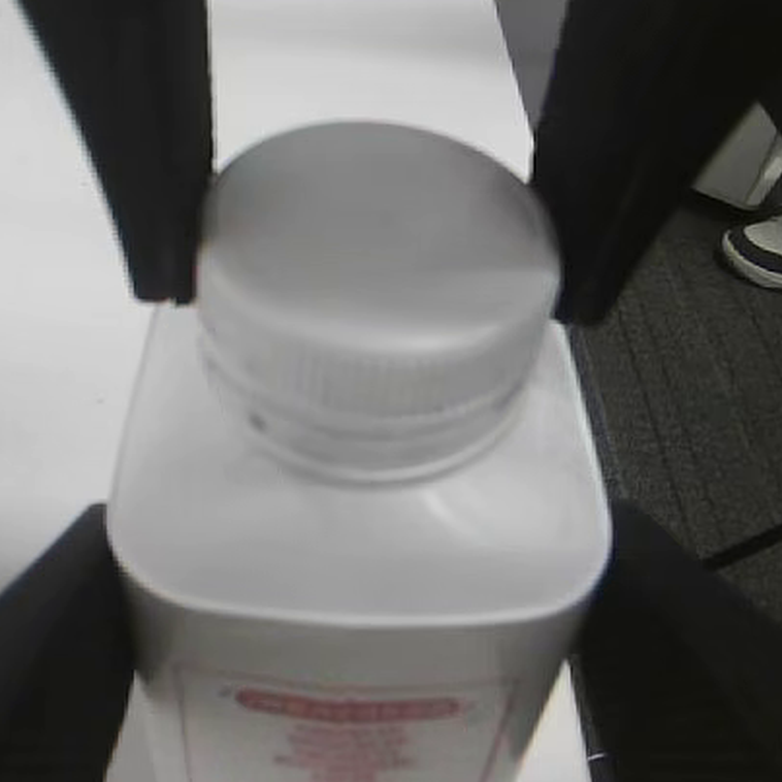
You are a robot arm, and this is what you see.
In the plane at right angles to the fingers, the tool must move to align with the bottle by 0.001 m left and 0.019 m up.
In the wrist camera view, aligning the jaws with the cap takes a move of 0.001 m right and 0.044 m up.
